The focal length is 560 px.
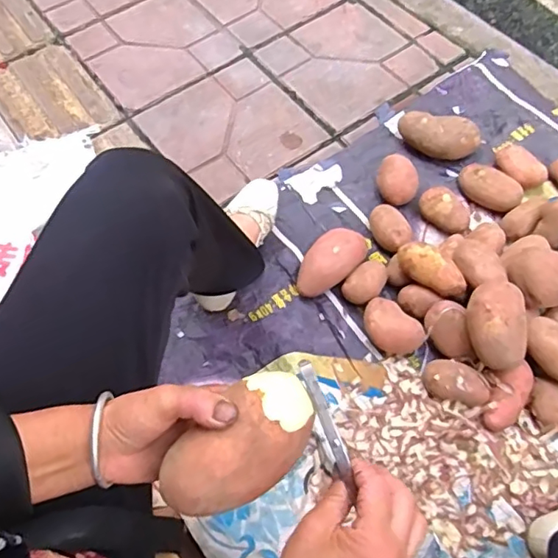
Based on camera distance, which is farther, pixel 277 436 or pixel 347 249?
pixel 347 249

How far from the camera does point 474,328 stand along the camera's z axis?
2.642 feet

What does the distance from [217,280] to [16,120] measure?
0.647m

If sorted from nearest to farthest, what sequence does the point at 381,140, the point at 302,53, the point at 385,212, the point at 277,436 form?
the point at 277,436, the point at 385,212, the point at 381,140, the point at 302,53

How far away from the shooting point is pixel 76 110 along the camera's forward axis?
114.6cm

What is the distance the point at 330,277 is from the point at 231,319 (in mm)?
177

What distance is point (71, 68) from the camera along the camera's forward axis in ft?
3.915

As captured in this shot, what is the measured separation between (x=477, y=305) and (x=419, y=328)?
9.8 cm

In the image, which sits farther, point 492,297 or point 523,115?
point 523,115

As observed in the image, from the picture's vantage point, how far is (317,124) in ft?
3.661

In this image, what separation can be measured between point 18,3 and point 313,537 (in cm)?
137.2

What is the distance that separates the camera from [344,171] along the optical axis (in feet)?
3.455

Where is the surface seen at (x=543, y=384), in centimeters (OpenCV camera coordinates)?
(38.6, 15.4, 81.8)

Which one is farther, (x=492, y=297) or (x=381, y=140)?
(x=381, y=140)

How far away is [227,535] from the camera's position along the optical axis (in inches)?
27.83

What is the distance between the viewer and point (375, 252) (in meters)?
0.979

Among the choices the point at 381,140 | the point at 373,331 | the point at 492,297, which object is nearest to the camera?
the point at 492,297

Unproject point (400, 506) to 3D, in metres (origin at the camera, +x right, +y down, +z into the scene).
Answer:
(0.087, 0.163, 0.401)

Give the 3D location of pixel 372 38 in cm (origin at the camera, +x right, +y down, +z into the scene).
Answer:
(20.2, -52.2, 121.7)

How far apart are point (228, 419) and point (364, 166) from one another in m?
0.764

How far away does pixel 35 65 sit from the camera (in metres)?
1.200

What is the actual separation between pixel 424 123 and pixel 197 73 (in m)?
0.491

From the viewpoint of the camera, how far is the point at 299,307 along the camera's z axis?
36.36 inches
